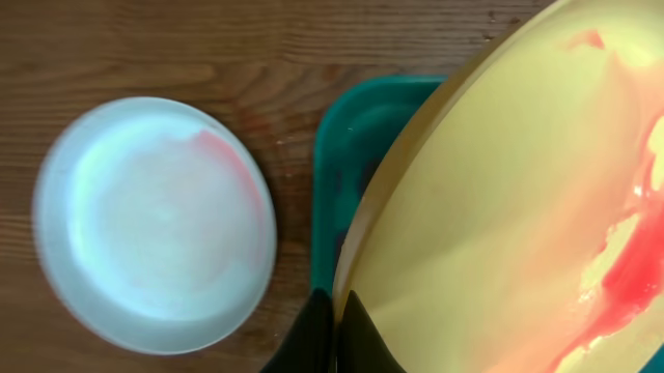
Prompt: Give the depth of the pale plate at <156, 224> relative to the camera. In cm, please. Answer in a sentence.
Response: From the lens, the pale plate at <156, 224> is about 25.5 centimeters away.

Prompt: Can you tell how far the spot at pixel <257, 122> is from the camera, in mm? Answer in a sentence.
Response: Measured from the camera, the spot at pixel <257, 122> is 241 millimeters away.

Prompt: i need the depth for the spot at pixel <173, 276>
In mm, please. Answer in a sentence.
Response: Along the camera's viewing axis, the spot at pixel <173, 276> is 257 millimeters out.

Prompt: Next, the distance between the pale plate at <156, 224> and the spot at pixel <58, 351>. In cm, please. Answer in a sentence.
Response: The 3D distance between the pale plate at <156, 224> and the spot at pixel <58, 351> comes to 15.4 centimeters.

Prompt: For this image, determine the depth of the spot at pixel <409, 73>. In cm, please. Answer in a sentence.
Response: The distance between the lens and the spot at pixel <409, 73> is 22.2 centimeters.

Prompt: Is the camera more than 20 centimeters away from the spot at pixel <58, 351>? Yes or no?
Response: yes

